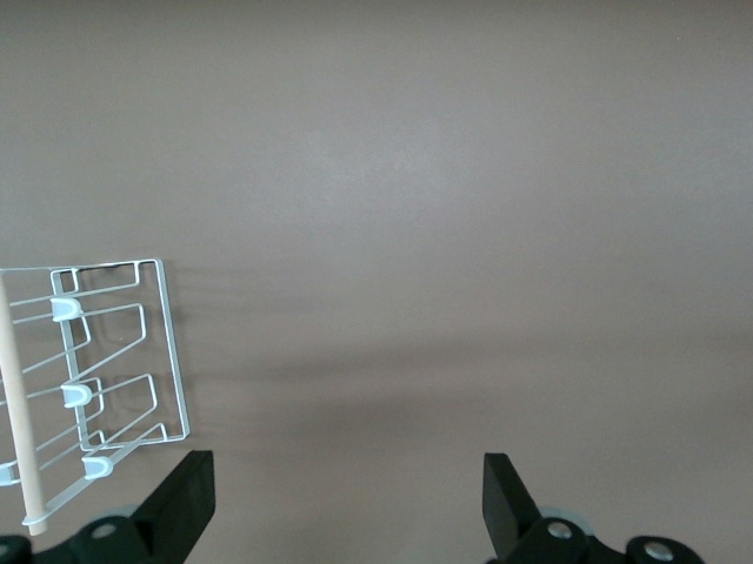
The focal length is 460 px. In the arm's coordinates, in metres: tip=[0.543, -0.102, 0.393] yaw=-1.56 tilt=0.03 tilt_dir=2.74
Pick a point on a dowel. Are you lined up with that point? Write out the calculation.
Dowel: pixel (18, 400)
Where the gripper would land: (376, 301)
Offset right in the picture ≈ -0.307 m
Offset up in the picture ≈ -0.057 m
Picture right, in the arm's axes = (cos(yaw), sin(yaw)) = (cos(-1.56), sin(-1.56)) = (0.011, -1.000)
Picture up, in the arm's axes = (-sin(yaw), cos(yaw)) = (1.000, 0.011)
Move = offset right · picture right + offset up · picture up = -0.307 · (0.011, -1.000) + (-0.057) · (1.000, 0.011) = (-0.060, 0.306) m
Goal = tip + move = (0.543, -0.102) + (-0.060, 0.306) = (0.483, 0.204) m
Distance to move = √((-0.060)² + 0.306²) = 0.312 m
Lined up (within 0.02 m)? 0.312 ≥ 0.02, so no
